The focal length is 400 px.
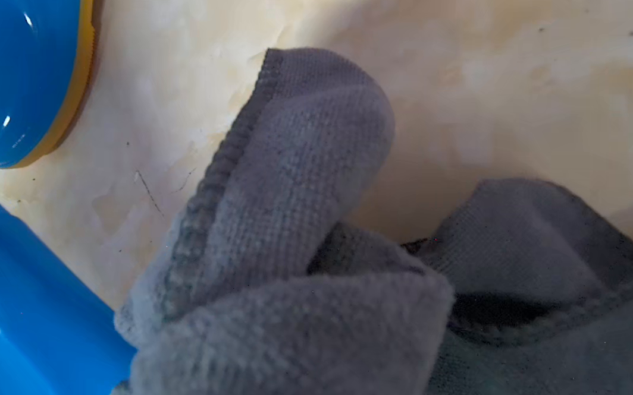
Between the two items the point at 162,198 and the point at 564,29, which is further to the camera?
the point at 162,198

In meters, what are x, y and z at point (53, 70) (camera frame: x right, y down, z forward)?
(-0.171, -0.076, 0.234)

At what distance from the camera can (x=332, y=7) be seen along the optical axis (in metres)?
0.177

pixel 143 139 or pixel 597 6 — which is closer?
pixel 597 6

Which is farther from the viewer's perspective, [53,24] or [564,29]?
[53,24]

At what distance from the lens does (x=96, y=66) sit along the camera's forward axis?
0.257m

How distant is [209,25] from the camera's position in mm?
210

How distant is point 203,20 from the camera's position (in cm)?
21.2

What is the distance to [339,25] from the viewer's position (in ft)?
0.577

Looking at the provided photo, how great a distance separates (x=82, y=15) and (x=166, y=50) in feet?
0.221

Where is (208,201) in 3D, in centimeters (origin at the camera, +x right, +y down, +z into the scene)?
(-2.1, 0.0, 7.3)

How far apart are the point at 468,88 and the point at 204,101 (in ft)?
0.436

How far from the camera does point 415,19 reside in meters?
0.162

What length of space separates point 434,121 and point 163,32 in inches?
6.59

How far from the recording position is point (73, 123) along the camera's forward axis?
26.9 cm

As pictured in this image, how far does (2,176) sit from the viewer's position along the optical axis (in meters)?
0.316

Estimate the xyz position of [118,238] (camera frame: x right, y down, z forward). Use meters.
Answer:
(-0.129, 0.024, 0.248)

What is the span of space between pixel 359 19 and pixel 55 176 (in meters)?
0.248

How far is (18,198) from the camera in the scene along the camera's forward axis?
30.3cm

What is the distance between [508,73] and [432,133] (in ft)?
0.106
